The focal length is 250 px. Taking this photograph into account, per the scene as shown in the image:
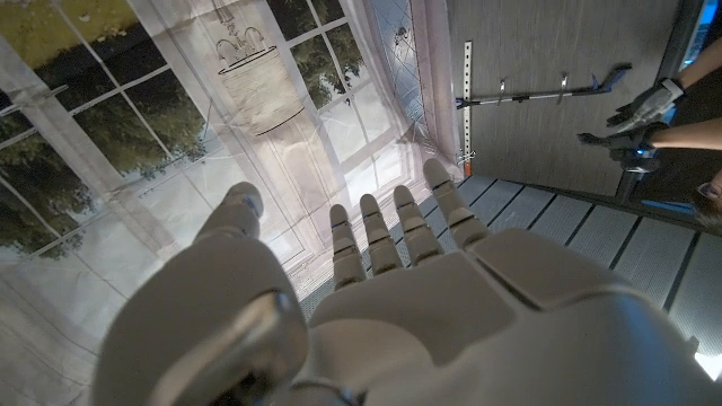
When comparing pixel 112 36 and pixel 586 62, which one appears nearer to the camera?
pixel 112 36

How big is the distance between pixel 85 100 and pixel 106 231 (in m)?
0.180

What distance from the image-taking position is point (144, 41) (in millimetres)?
370

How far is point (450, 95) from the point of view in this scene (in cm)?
80.0

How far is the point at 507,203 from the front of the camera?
1.741 meters

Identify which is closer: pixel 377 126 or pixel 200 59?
pixel 200 59

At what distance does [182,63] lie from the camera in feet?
1.284

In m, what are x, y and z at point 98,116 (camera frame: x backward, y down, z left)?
(-0.369, -0.126, 0.378)

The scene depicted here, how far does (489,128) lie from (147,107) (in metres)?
1.826

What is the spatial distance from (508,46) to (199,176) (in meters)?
1.656

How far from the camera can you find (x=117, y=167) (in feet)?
1.273

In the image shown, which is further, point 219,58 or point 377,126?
point 377,126

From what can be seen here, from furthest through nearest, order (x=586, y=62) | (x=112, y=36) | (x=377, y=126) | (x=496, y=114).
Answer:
(x=496, y=114) > (x=586, y=62) > (x=377, y=126) > (x=112, y=36)

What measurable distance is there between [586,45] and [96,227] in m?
1.847

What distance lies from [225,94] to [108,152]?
18.9cm

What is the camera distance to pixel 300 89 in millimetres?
498

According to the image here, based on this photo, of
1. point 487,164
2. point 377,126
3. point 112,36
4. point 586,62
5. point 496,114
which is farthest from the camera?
point 487,164

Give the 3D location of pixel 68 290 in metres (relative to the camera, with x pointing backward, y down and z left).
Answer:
(-0.403, 0.119, 0.461)

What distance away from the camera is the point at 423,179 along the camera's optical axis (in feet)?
2.586

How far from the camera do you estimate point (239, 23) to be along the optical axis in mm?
420

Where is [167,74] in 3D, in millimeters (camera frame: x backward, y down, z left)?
(-387, -191, 290)

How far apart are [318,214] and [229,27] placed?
0.371m

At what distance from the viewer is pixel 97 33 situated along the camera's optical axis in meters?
0.350
